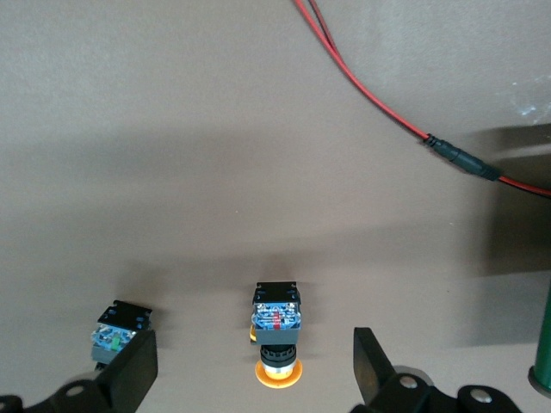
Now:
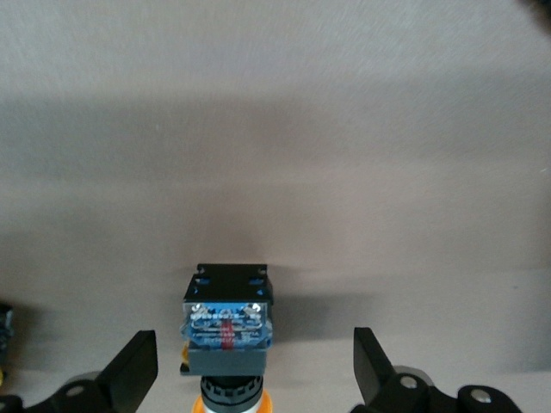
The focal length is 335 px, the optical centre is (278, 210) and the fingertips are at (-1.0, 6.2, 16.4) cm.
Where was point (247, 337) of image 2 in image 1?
[287, 322]
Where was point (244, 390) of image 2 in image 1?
[286, 353]
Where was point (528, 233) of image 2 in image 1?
[449, 259]
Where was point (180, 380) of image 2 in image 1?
[244, 354]
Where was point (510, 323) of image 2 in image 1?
[449, 315]
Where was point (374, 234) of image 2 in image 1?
[356, 262]
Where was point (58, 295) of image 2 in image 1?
[178, 302]
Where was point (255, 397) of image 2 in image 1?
[292, 358]
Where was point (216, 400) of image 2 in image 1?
[270, 359]
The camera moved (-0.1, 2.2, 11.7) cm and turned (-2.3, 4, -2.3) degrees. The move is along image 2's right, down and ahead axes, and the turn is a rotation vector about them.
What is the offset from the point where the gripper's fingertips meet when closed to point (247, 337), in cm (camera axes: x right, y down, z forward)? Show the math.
Match in image 1: (287, 322)
Lens distortion: small
With the camera's turn undone = (287, 322) rotated by (2.3, -4, 2.3) degrees = (259, 307)
Disparity in y = 307 - 337 = -30 px
Pixels from centre = 307 - 210 = 97 px
Depth = (focal length * move down - pixels from centre * move ahead) / disparity = (335 * 2.2 - 97 * 11.7) / (-30) = (737 - 1134.9) / (-30) = -397.9 / (-30) = 13.3 cm
Right of the camera = (x - centre x) * depth / focal length = (247 - 278) * 13.3 / 335 = -1.2 cm
Down from the camera = (y - centre y) * depth / focal length = (337 - 210) * 13.3 / 335 = 5.0 cm
From the fingertips = (right, down, depth) - fingertips = (-1.2, 5.0, 13.3) - (-1.0, 6.2, 16.4) = (-0.2, -1.2, -3.1) cm
Between the fingers? maybe
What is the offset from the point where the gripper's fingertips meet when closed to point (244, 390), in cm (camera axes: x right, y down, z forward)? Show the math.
Match in image 1: (286, 353)
Lens distortion: small
With the camera's turn undone = (286, 353) rotated by (2.3, -4, 2.3) degrees = (257, 337)
Disparity in y = 337 - 390 = -53 px
Pixels from centre = 337 - 210 = 127 px
Depth = (focal length * move down - pixels from centre * move ahead) / disparity = (335 * 2.2 - 127 * 11.7) / (-53) = (737 - 1485.9) / (-53) = -748.9 / (-53) = 14.1 cm
Right of the camera = (x - centre x) * depth / focal length = (244 - 278) * 14.1 / 335 = -1.4 cm
Down from the camera = (y - centre y) * depth / focal length = (390 - 210) * 14.1 / 335 = 7.6 cm
From the fingertips = (right, down, depth) - fingertips = (-1.4, 7.6, 14.1) - (-1.0, 6.2, 16.4) = (-0.4, 1.4, -2.3) cm
Between the fingers? maybe
